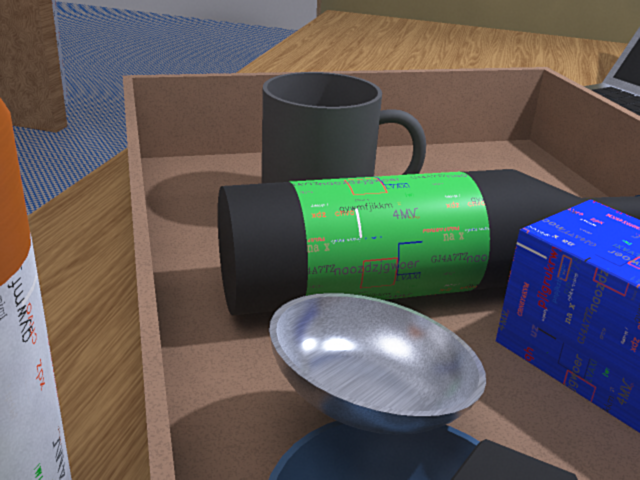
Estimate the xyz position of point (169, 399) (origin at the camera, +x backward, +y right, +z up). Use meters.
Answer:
(-0.356, -0.076, -0.081)

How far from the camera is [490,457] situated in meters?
0.27

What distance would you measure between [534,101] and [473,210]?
0.33m

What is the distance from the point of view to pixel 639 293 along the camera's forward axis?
33.2cm

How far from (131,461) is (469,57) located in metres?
0.83

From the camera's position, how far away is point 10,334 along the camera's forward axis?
7.27 inches

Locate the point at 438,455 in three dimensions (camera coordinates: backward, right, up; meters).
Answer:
(-0.306, 0.051, -0.093)

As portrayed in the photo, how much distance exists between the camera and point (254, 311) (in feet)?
1.33

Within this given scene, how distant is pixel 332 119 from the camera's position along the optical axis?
0.47 meters

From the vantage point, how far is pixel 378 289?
41.1 centimetres

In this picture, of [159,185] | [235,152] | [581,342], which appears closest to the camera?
[581,342]

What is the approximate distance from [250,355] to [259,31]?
465.1cm

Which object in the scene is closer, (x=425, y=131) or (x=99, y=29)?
(x=425, y=131)

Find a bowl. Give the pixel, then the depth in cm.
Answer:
(375, 363), 33.9 cm

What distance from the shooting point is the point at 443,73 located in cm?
65.5

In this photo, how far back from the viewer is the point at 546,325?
14.97 inches

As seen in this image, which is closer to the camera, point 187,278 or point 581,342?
point 581,342

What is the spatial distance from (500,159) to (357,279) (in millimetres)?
318
